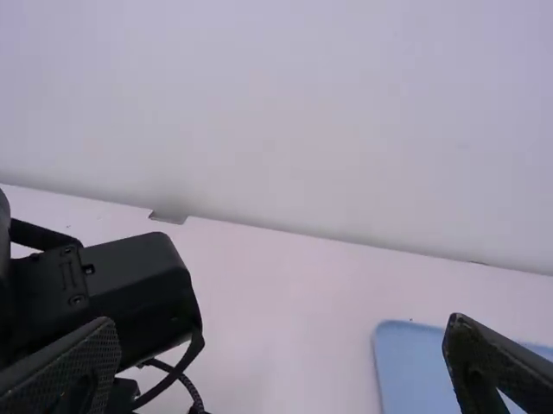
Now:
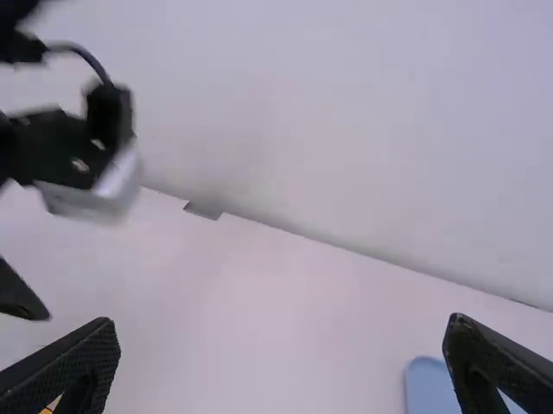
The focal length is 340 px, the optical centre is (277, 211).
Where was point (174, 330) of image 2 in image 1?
hidden
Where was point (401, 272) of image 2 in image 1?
[368, 251]
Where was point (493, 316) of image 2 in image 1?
[455, 279]
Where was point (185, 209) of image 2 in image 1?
[150, 217]
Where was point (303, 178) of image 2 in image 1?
[263, 172]
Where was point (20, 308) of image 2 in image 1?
moved
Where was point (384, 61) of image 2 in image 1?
[324, 52]
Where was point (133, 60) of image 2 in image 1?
[78, 75]
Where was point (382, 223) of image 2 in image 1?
[344, 207]
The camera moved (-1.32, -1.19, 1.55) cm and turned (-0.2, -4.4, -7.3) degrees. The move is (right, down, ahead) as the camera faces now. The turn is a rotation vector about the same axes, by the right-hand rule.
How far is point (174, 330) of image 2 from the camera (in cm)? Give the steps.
Same point in image 1: hidden, so can't triangulate
Depth ~ 39.3 cm
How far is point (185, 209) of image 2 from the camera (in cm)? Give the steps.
Same point in image 1: (150, 217)
Lens distortion: small
With the camera's turn undone = (150, 217) rotated by (0.2, 4.4, 7.3) degrees = (179, 202)
Parallax in y = 202 - 209 = -7 px, too small to triangulate
Depth ~ 59.3 cm
